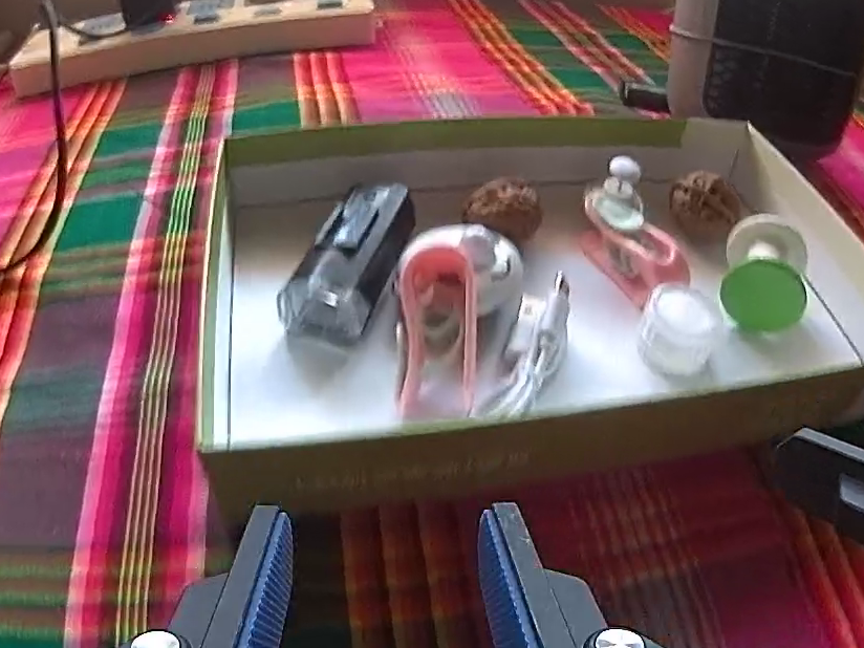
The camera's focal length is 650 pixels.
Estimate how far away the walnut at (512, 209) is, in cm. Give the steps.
Actual size ≈ 2.7 cm
Edges: (473, 191), (540, 223)
Size in pixels = sqrt((540 - 473)^2 + (223 - 191)^2) = 74 px
Distance = focal length * actual size / size in pixels = 650 * 2.7 / 74 = 23.7 cm
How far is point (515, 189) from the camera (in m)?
0.229
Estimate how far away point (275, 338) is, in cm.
21.1
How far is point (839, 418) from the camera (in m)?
0.181
